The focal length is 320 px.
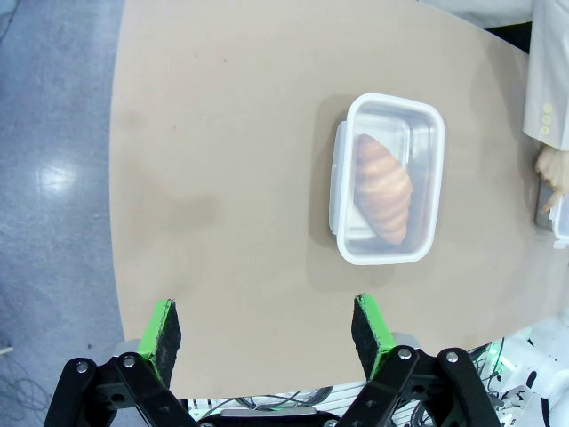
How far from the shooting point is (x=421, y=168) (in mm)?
405

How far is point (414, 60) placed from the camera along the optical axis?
391 millimetres

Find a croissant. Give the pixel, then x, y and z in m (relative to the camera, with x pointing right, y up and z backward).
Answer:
[384,187], at (0.143, 0.044, -0.414)

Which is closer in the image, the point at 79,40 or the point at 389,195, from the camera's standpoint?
the point at 389,195

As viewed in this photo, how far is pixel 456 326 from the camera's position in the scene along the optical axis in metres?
0.507

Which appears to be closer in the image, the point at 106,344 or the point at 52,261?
the point at 52,261

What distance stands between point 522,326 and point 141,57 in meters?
0.889

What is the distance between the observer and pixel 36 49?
0.976 m

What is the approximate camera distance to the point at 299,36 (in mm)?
355

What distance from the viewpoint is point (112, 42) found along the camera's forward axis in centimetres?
105.7

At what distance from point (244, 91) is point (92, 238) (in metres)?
1.123

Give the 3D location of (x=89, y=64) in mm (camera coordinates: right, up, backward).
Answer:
(-769, 635, -1054)

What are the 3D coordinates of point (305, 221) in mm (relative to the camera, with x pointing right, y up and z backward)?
(35, -1, -404)

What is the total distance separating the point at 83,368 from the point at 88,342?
1.509m

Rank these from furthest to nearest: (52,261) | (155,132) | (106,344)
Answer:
(106,344), (52,261), (155,132)

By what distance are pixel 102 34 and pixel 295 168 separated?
1213mm

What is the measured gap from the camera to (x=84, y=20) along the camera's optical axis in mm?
1002

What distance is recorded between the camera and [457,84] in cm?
41.2
